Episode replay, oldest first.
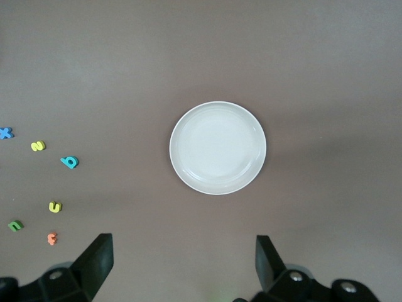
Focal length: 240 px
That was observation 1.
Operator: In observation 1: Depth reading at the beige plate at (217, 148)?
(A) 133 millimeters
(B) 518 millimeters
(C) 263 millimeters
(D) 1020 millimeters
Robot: (B)
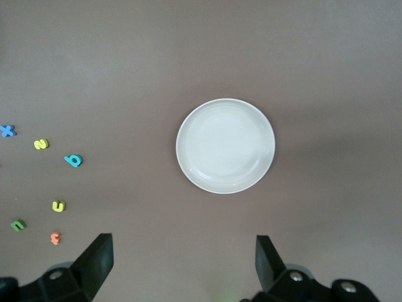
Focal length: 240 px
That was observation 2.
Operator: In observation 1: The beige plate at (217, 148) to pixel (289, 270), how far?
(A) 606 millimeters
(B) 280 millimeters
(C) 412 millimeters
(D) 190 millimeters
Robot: (C)
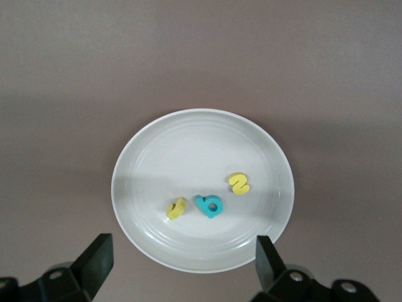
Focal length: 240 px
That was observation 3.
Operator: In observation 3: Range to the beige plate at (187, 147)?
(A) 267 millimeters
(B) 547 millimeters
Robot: (A)
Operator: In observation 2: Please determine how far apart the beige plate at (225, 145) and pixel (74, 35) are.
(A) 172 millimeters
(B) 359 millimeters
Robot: (B)
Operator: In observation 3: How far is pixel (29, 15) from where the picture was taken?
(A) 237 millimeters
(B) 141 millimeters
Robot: (A)
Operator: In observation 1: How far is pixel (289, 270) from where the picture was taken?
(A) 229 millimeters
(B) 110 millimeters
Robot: (B)
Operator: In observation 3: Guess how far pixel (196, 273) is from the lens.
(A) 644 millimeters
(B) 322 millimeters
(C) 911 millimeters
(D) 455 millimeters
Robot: (B)
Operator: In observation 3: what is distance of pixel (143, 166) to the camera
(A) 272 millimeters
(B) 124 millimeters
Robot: (A)
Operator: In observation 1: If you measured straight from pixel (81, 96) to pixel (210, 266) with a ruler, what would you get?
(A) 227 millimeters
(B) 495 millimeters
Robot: (B)
